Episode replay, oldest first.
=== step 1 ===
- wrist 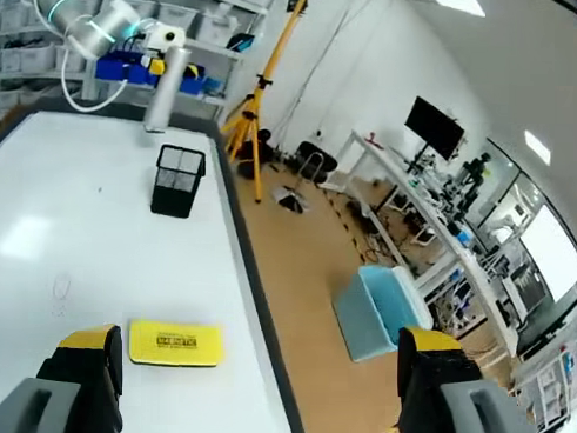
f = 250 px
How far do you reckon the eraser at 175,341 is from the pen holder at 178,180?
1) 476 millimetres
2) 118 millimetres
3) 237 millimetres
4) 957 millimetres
3) 237 millimetres
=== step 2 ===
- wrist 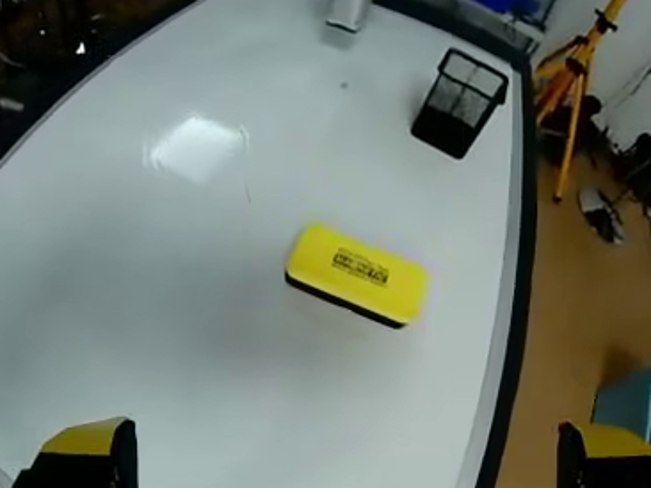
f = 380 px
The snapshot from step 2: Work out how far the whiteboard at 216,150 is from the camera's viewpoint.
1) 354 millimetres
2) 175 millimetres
1) 354 millimetres
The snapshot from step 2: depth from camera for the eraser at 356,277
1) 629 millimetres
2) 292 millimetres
2) 292 millimetres
